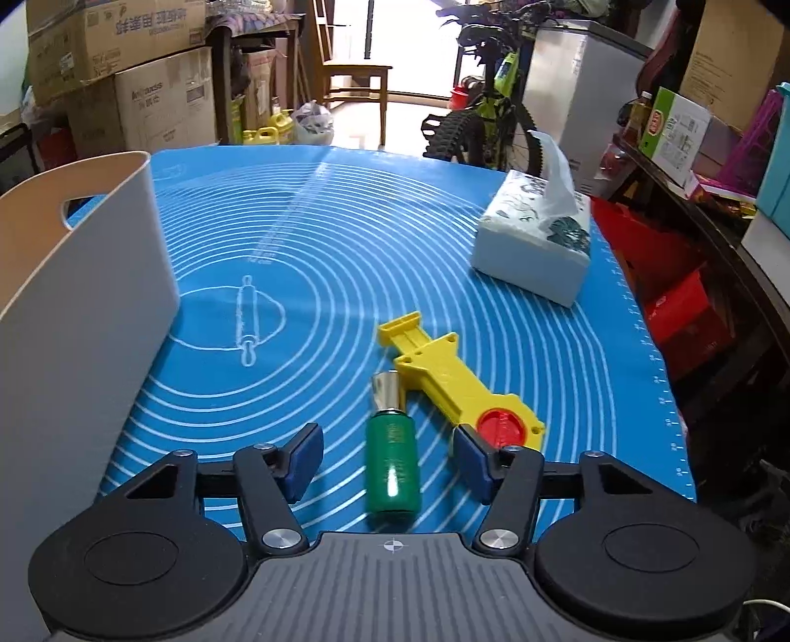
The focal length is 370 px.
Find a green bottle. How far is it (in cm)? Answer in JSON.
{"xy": [390, 435], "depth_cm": 16.7}
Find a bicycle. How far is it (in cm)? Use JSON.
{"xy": [497, 148], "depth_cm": 72.0}
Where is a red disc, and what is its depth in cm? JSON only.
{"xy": [500, 426], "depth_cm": 17.2}
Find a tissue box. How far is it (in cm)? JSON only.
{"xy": [538, 253], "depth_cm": 24.9}
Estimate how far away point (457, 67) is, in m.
2.190
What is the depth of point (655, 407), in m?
0.212
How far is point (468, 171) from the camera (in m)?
0.430
